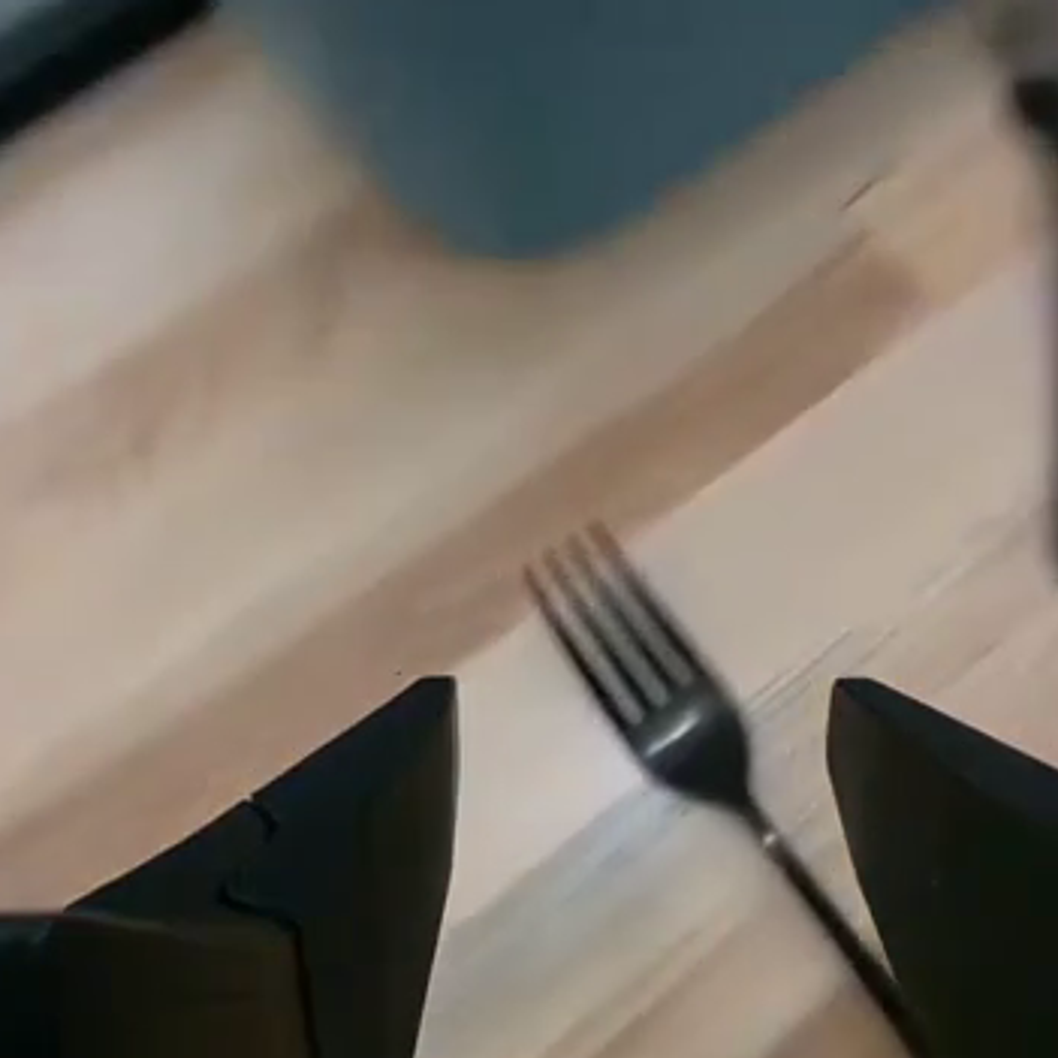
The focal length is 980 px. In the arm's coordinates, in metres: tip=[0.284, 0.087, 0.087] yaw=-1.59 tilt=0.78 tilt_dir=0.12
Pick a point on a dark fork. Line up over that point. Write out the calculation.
Dark fork: pixel (670, 706)
Spot straight below the gripper: (671, 840)
Offset right in the image ≈ 0.001 m
Offset up in the image ≈ 0.028 m
Image right, in the arm's axes = (cos(yaw), sin(yaw)) = (cos(-1.59), sin(-1.59)) = (-0.019, -1.000)
Image up, in the arm's axes = (-sin(yaw), cos(yaw)) = (1.000, -0.019)
Move = offset right * image right + offset up * image up = 0.001 * (-0.019, -1.000) + 0.028 * (1.000, -0.019) = (0.028, -0.002) m
New position = tip + move = (0.284, 0.087) + (0.028, -0.002) = (0.312, 0.085) m
Length of the move = sqrt(0.028^2 + (-0.002)^2) = 0.028 m
Lined up before the move (within 0.02 m)? 0.028 >= 0.02, so no
